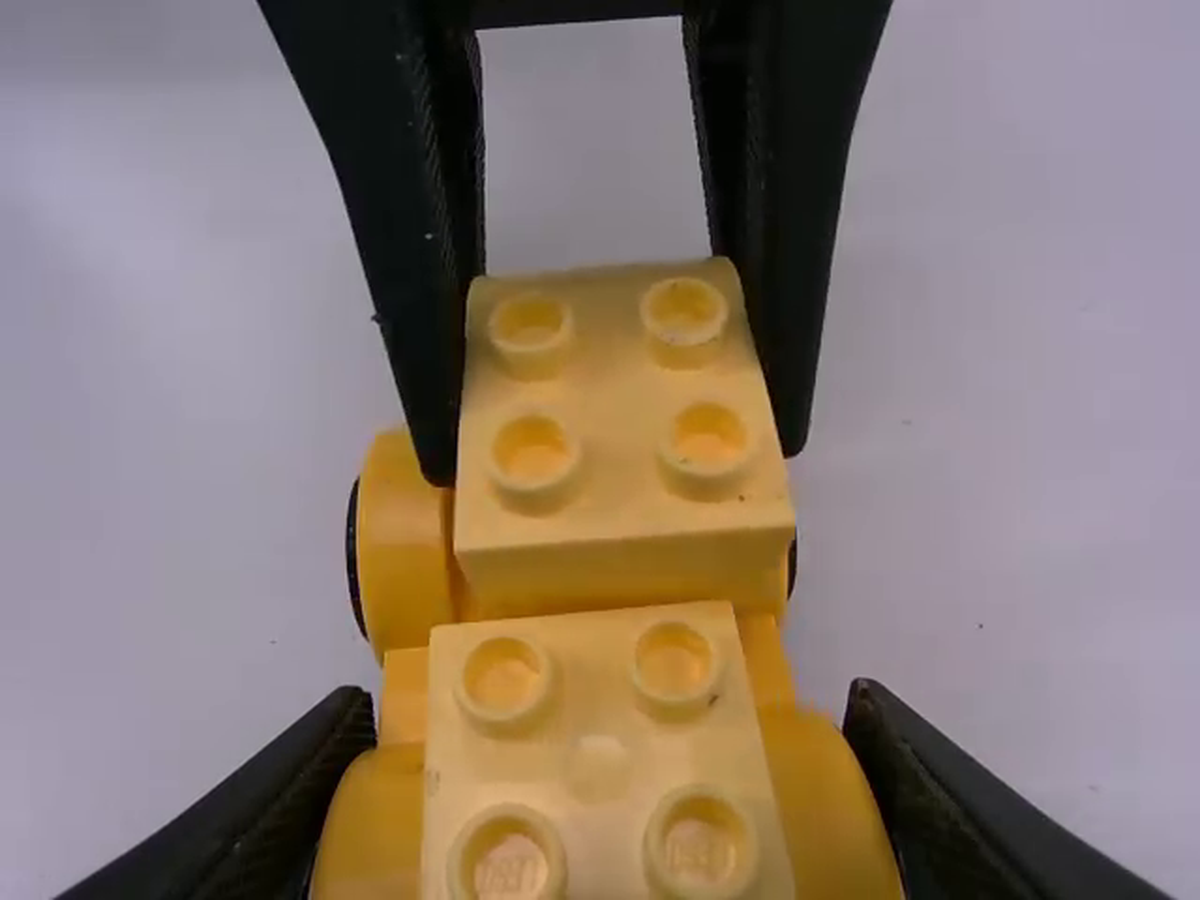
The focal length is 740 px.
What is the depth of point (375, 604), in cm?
8.9
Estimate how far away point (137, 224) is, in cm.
19.1
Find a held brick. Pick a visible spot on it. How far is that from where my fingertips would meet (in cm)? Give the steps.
Where the fingertips would meet: pixel (607, 728), depth ≈ 9.5 cm
Held brick: pixel (623, 432), depth ≈ 7.9 cm
Ahead = object depth - fingertip depth = 7.9 - 9.5 = -1.6 cm
Right of the fingertips ≈ 0.2 cm
Down from the fingertips ≈ -3.8 cm
Total distance = √(ahead² + right² + down²) = √((-1.6)² + 0.2² + (-3.8)²) = 4.1 cm
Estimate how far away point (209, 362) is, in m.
0.158
